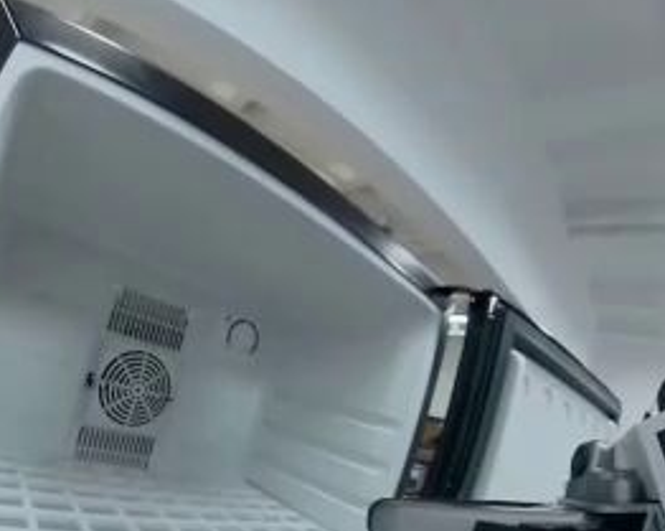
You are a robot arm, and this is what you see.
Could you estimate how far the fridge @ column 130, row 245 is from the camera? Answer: Its depth is about 33.6 cm.
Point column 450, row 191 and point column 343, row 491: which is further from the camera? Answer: The farther one is point column 450, row 191.
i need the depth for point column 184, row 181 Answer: Somewhere near 22.6 cm.
